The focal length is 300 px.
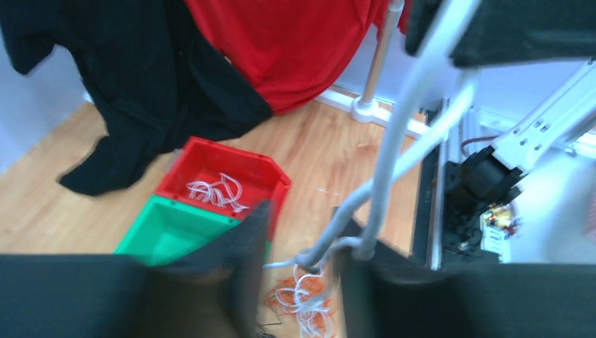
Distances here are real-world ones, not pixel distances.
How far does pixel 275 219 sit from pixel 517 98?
63.3 cm

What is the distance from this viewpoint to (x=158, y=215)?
17.68 inches

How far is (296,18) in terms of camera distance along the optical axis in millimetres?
574

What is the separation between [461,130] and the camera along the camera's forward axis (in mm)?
696

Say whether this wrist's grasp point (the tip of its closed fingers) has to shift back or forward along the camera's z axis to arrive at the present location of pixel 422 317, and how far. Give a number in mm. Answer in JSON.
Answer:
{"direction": "back", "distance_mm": 104}

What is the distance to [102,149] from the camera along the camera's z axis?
51.8cm

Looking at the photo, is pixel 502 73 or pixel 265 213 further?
pixel 502 73

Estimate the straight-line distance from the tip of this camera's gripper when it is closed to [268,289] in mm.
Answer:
345

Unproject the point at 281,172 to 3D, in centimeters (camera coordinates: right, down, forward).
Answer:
(-3.7, 0.0, 51.3)

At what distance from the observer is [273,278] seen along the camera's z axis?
46.2 cm

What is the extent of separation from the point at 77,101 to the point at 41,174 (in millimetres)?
176

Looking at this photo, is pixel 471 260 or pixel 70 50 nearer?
pixel 70 50

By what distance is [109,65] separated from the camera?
462 millimetres

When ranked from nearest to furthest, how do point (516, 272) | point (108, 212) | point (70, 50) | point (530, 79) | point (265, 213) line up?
point (516, 272) < point (265, 213) < point (70, 50) < point (108, 212) < point (530, 79)

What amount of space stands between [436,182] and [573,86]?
26.5 centimetres

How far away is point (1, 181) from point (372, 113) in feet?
2.282

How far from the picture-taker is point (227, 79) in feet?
1.861

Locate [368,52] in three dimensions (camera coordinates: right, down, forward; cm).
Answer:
(15.2, -27.9, 70.6)

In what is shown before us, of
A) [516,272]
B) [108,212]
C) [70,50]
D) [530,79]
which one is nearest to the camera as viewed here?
[516,272]

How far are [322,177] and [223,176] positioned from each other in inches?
7.23

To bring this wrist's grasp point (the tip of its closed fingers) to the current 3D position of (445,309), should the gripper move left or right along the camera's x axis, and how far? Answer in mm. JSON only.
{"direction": "right", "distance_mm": 19}

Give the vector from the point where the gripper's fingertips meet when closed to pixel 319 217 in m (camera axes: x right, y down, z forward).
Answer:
(0.029, 0.060, 0.382)

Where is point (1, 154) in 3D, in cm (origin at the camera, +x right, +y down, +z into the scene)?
(-51.2, -3.0, 51.0)

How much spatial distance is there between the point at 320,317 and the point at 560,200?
548mm

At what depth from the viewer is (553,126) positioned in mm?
400

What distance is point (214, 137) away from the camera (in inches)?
23.44
